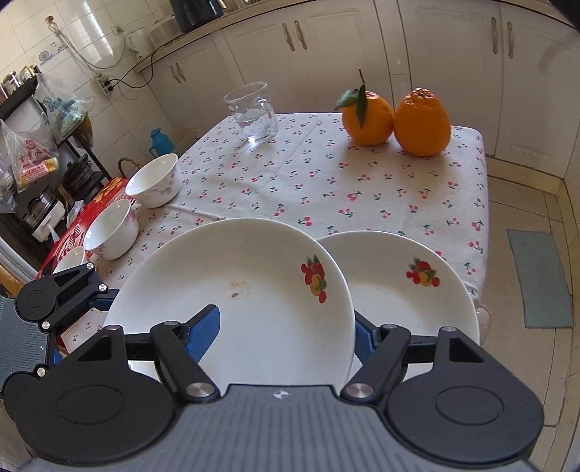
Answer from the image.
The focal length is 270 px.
### How far away does point (447,91) sit from the point where this was shot in mm? Reply in plain English.
I'd estimate 753 millimetres.

### What is the true 3D distance from point (238,77) to point (114,223) in mm? Reply in plain English.
Looks like 1163 millimetres.

### Work out how far point (238,77) is from the camera's viewpoint. Use mm. Reply in plain English.
Around 1196 millimetres.

### How far does the camera sit from point (463,260) in mm? Reply in plain English.
Point (463,260) sits about 215 millimetres away.

### i need the depth for point (219,215)
Use mm. Reply in plain English.
I'd estimate 360 millimetres.

### distance from camera to point (285,166) in mm? Reply in plain English.
388 millimetres.

### What's the z-distance of point (372,30) from the camera in mm? Reply in plain English.
Depth: 713 millimetres.

### How far does point (114,223) lie from the point of view of this shot in mm? Reply in plain English.
406 millimetres from the camera.

